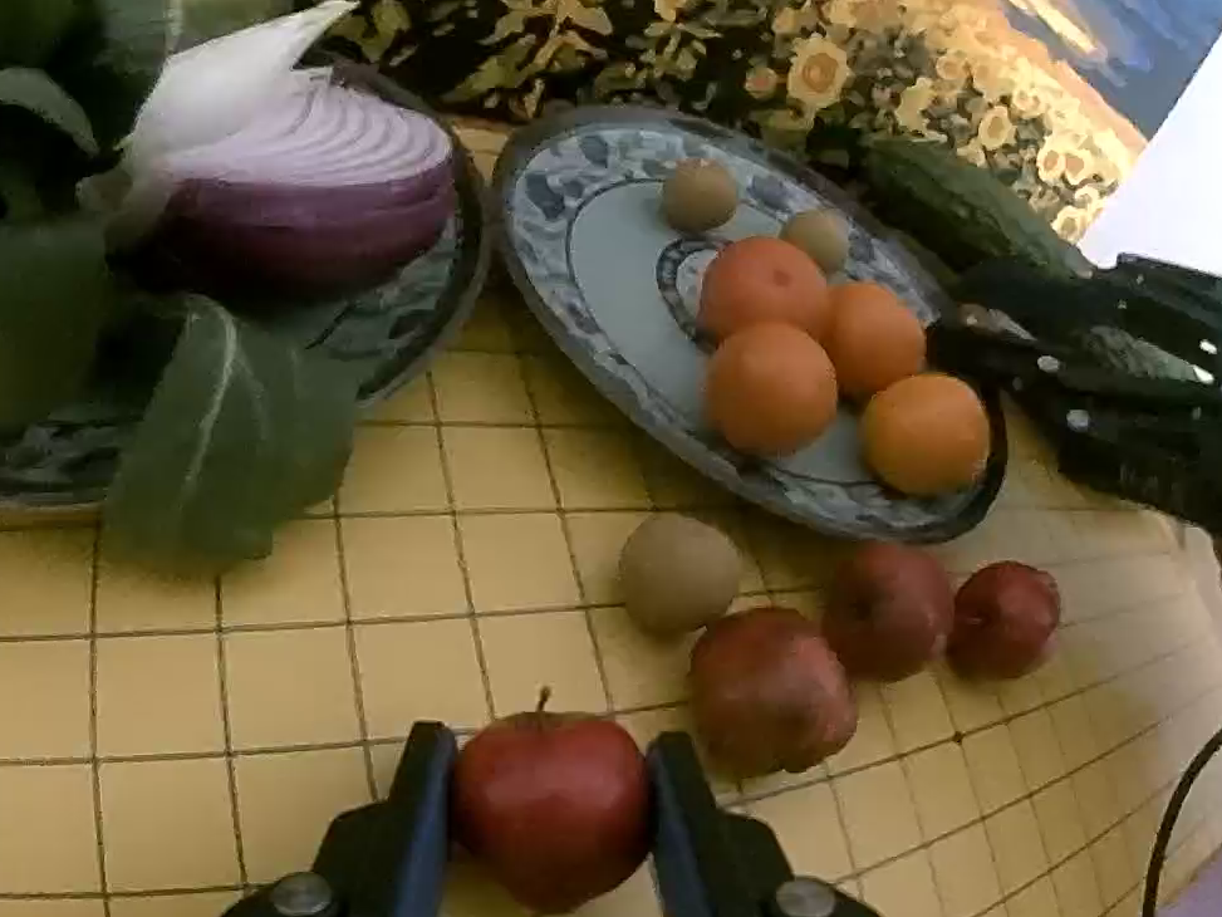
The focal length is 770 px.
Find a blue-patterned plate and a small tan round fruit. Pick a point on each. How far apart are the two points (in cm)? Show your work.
Blue-patterned plate: at (613, 283), depth ≈ 19.9 cm
Small tan round fruit: at (676, 565), depth ≈ 14.0 cm
Offset across the image ≈ 7.5 cm
Depth offset = 19.9 - 14.0 = 5.9 cm
Distance = sqrt(offset across the image^2 + depth offset^2) = sqrt(7.5^2 + 5.9^2) = 9.5 cm
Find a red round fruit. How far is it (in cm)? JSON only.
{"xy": [1004, 611], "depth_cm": 16.3}
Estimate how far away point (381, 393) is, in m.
0.14
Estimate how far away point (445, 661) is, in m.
0.14
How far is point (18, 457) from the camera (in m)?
0.11
